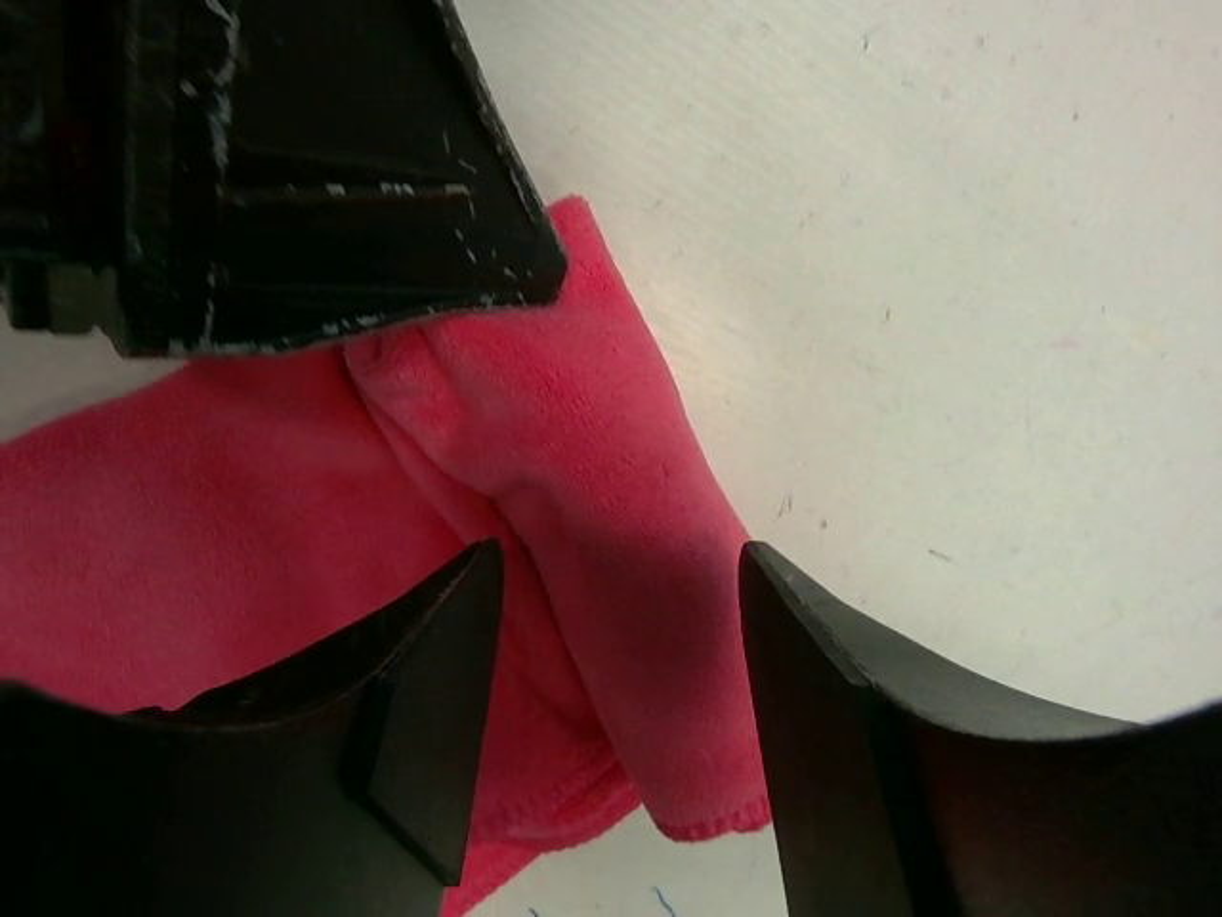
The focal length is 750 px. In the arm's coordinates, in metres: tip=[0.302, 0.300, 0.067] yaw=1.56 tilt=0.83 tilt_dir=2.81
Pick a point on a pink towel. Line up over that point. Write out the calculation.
Pink towel: at (218, 516)
Going straight down, the gripper lands at: (606, 552)
Offset right in the picture ≈ -0.078 m
Offset up in the picture ≈ 0.006 m
Picture right, in the arm's axes = (cos(yaw), sin(yaw)) = (cos(1.56), sin(1.56)) = (0.011, 1.000)
Picture up, in the arm's axes = (-sin(yaw), cos(yaw)) = (-1.000, 0.011)
Move = offset right * picture right + offset up * picture up = -0.078 * (0.011, 1.000) + 0.006 * (-1.000, 0.011) = (-0.007, -0.078) m
Goal = tip + move = (0.302, 0.300) + (-0.007, -0.078) = (0.295, 0.222) m
Length of the move = sqrt((-0.007)^2 + (-0.078)^2) = 0.078 m
Lined up before moving (within 0.02 m)? 0.078 >= 0.02, so no
